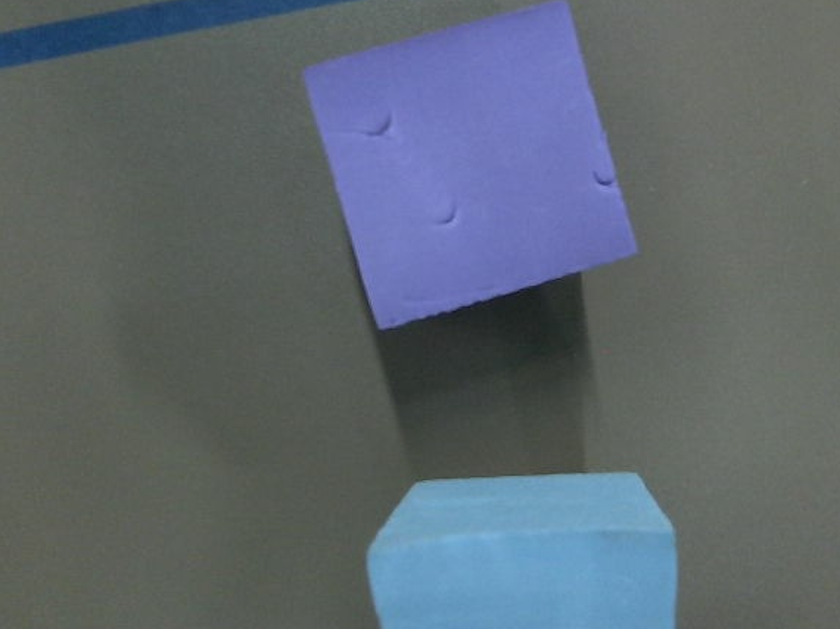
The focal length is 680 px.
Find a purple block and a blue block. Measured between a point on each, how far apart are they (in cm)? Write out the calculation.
Purple block: at (470, 162), depth ≈ 14.8 cm
Blue block: at (523, 554), depth ≈ 12.3 cm
Offset across the image ≈ 7.6 cm
Depth offset = 14.8 − 12.3 = 2.5 cm
Distance = √(offset across the image² + depth offset²) = √(7.6² + 2.5²) = 8.0 cm
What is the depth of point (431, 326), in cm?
21.0
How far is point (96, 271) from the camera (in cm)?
20.2
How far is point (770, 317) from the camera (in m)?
0.219
